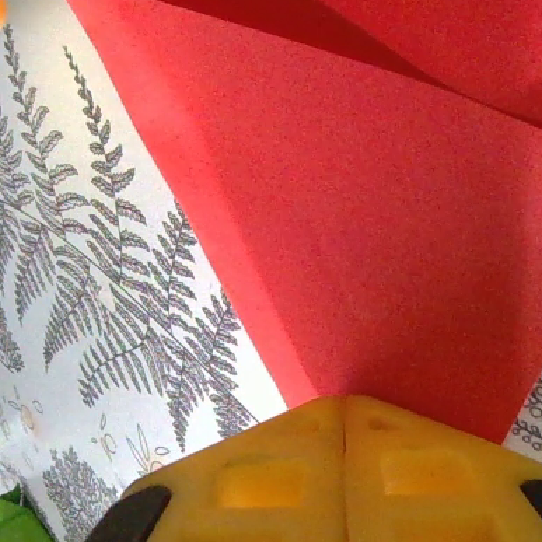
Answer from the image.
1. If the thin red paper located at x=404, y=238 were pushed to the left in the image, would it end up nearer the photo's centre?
yes
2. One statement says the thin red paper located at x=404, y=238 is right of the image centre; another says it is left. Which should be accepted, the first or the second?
the first
